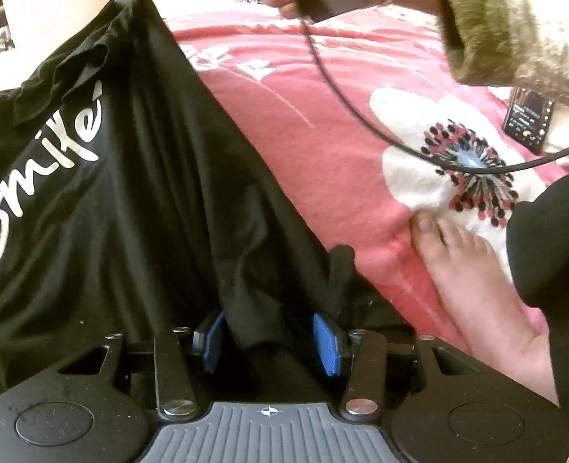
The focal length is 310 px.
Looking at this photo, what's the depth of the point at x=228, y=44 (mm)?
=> About 306 millimeters.
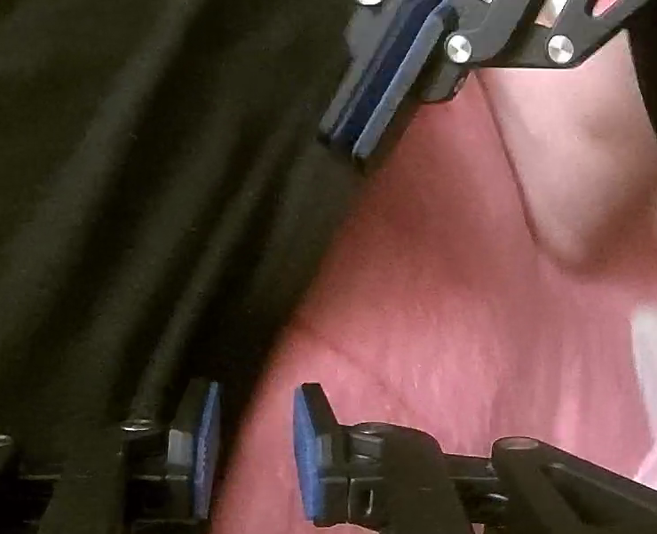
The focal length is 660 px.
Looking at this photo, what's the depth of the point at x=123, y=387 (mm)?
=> About 185 millimeters.
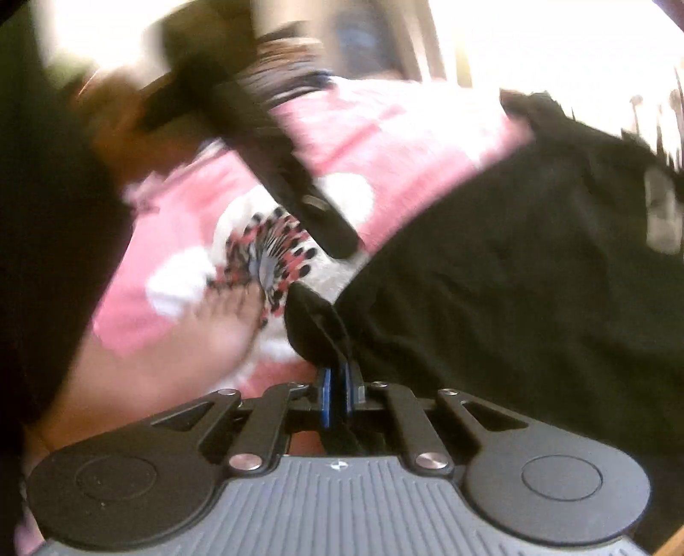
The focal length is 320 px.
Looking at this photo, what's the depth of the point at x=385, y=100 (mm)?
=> About 431 millimeters.
